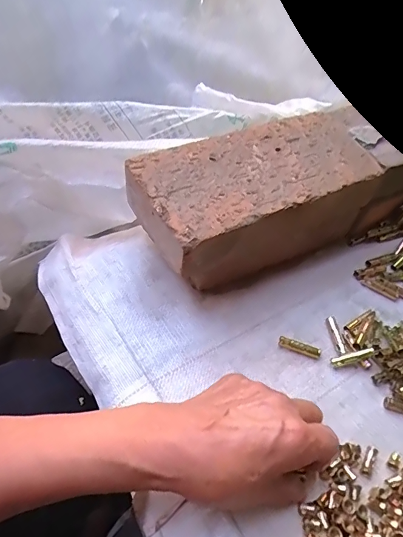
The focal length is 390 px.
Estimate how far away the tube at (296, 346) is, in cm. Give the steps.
Edge pixels: (278, 340), (320, 354)
True size ≈ 4.2 cm
Apparent size = √((320 - 278)² + (354 - 340)²) = 44 px
Distance = focal length · true size / apparent size = 390 · 4.2 / 44 = 37.2 cm
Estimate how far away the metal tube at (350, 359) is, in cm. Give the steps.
Edge pixels: (330, 363), (374, 353)
True size ≈ 4.2 cm
Apparent size = √((374 - 330)² + (363 - 353)²) = 45 px
Distance = focal length · true size / apparent size = 390 · 4.2 / 45 = 36.4 cm
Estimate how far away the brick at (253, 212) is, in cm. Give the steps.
Edge pixels: (145, 231), (373, 156)
True size ≈ 25.3 cm
Apparent size = √((373 - 145)² + (231 - 156)²) = 240 px
Distance = focal length · true size / apparent size = 390 · 25.3 / 240 = 41.1 cm
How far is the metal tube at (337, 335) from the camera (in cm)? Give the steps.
Edge pixels: (329, 316), (343, 354)
True size ≈ 4.0 cm
Apparent size = √((343 - 329)² + (354 - 316)²) = 40 px
Distance = focal length · true size / apparent size = 390 · 4.0 / 40 = 39.0 cm
